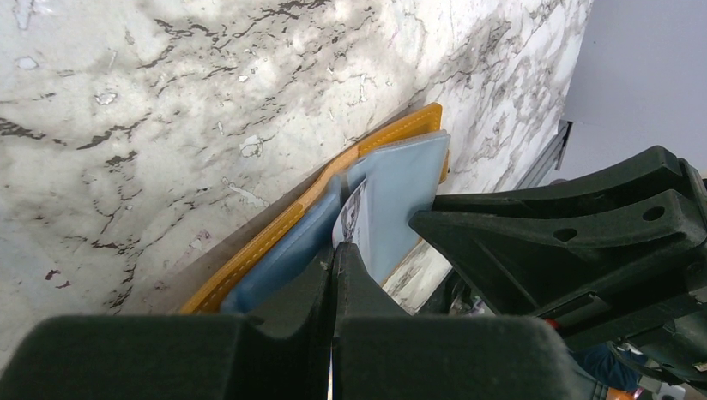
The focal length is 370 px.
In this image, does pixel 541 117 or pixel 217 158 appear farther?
pixel 541 117

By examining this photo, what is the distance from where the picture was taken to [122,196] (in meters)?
0.09

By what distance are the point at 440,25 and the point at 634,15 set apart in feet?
1.48

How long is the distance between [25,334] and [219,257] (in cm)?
5.1

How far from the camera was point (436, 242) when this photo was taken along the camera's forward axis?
0.21 meters

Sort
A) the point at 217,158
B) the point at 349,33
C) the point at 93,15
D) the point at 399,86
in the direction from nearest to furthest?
the point at 93,15 < the point at 217,158 < the point at 349,33 < the point at 399,86

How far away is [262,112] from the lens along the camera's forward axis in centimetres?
11.9

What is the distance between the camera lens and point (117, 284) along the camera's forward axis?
99mm

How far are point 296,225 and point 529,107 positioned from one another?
0.34m

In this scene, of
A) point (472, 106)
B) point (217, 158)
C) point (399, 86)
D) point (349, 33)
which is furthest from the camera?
point (472, 106)

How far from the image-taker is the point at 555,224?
0.568 ft

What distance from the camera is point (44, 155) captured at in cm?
7.7

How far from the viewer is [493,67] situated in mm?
265

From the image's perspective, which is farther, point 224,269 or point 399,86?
point 399,86

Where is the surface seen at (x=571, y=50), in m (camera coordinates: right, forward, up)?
(0.267, 0.452, 0.184)

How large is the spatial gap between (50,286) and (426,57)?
174mm

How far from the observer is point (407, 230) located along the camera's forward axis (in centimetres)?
22.0

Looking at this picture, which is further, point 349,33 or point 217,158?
point 349,33

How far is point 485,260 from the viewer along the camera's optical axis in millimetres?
200

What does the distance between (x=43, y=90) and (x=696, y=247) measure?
8.02 inches

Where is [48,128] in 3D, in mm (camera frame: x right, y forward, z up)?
(-63, 76, 15)

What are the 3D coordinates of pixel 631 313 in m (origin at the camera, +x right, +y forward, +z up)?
(0.120, 0.157, -0.049)

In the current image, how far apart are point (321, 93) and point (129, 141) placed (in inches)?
2.67
